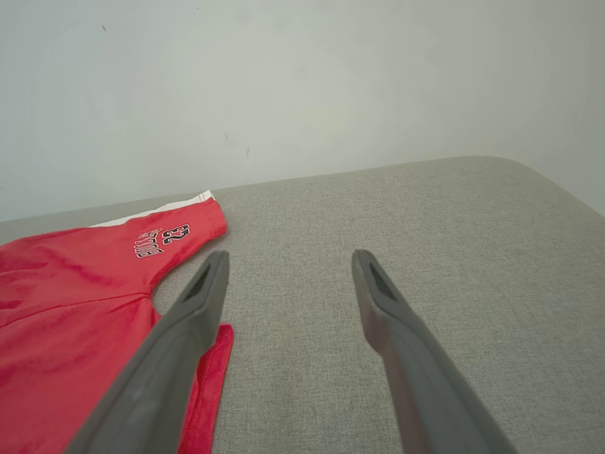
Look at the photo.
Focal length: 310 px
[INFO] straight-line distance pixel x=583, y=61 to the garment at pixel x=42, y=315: 81.6 cm
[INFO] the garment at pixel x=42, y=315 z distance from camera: 24.6 cm
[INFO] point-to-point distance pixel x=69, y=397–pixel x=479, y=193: 43.2 cm
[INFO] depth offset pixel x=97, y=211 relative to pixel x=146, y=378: 39.5 cm
